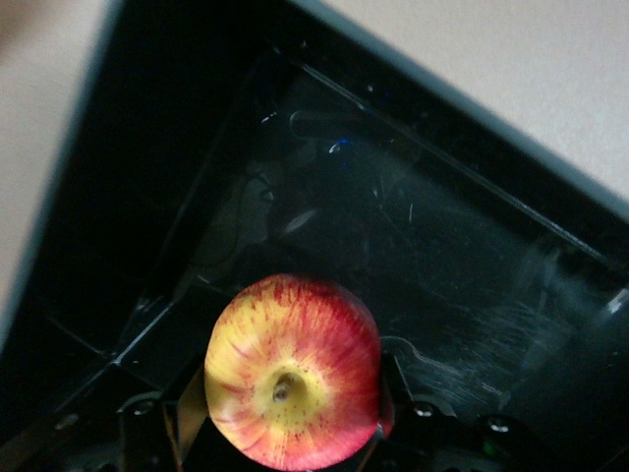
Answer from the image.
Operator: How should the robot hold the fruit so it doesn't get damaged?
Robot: Grip it gently to avoid bruising.
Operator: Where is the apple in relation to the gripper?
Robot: The apple is between the gripper's fingers, over the black bin.
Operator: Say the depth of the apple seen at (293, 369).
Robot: Estimated at 5.2 inches.
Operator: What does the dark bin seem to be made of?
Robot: It seems to be made of shiny black plastic.
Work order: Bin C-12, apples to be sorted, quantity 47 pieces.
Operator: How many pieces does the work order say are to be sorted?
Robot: The work order says 47 pieces are to be sorted.
